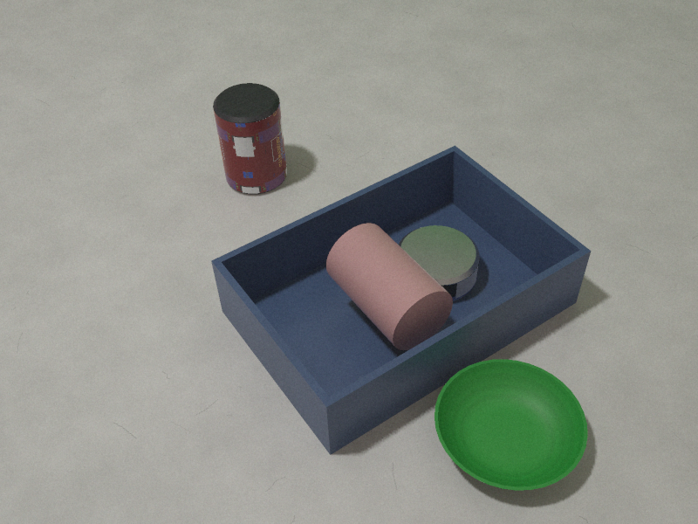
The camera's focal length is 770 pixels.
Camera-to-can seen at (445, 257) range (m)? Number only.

0.781

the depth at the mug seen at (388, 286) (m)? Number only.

0.680

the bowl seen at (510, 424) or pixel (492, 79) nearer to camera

bowl seen at (510, 424)

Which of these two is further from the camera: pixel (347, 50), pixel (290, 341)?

pixel (347, 50)

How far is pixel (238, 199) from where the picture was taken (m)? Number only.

0.907

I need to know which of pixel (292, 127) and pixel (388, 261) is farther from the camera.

pixel (292, 127)

